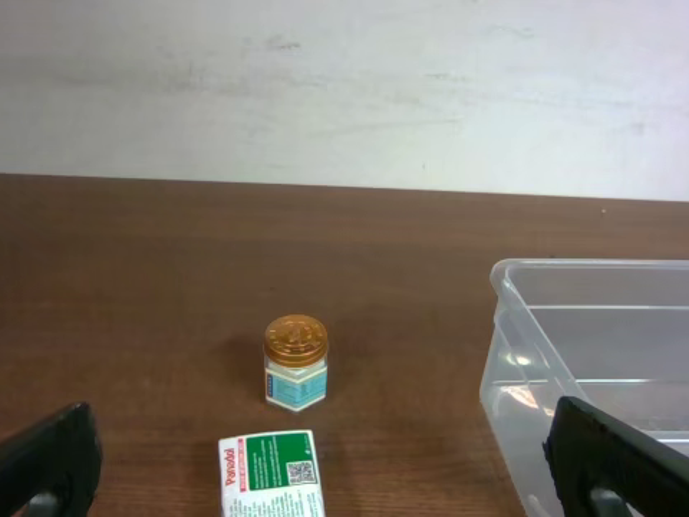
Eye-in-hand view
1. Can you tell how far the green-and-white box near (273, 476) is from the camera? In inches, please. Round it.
The depth is 9 inches.
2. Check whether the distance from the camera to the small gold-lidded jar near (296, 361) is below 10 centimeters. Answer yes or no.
no
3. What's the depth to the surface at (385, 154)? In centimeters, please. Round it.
Approximately 61 centimeters.
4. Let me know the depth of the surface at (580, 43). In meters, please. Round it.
That's 0.55 meters.
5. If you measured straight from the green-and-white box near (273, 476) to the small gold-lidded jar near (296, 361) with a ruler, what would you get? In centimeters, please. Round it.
Estimated: 7 centimeters.
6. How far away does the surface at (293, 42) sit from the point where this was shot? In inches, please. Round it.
Maybe 21 inches.
